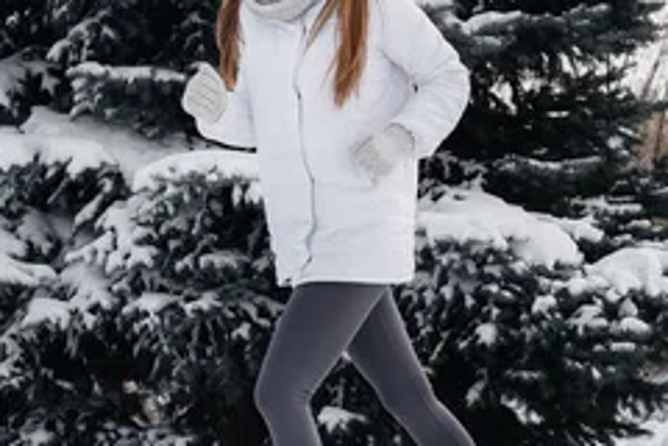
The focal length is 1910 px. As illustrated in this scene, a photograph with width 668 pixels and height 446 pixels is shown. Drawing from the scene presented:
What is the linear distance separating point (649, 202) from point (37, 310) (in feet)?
10.5

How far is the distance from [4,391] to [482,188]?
248 centimetres

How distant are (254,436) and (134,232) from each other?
5.71 feet

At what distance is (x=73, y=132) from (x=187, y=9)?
0.81m

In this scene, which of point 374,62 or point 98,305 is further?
point 98,305

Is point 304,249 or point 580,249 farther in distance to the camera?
point 580,249

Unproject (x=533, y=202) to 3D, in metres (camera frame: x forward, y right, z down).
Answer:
(9.30, 0.97, -0.10)

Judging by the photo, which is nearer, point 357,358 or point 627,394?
point 357,358

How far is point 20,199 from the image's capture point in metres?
8.88

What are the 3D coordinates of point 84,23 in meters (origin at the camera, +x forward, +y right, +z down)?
(8.78, -1.15, -0.92)

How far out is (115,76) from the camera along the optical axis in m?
8.49

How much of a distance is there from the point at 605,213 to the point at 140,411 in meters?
2.48

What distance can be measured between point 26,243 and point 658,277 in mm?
2891

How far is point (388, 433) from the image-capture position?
9.35 m

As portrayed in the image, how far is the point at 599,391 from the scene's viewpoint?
9052 mm

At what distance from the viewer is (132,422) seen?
933 cm

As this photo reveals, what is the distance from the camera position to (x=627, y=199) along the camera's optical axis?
962 cm

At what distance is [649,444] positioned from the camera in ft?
24.7

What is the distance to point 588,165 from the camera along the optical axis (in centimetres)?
915

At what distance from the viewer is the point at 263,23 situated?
4845mm

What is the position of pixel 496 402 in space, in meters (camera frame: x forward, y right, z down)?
(9.04, 0.77, 0.85)
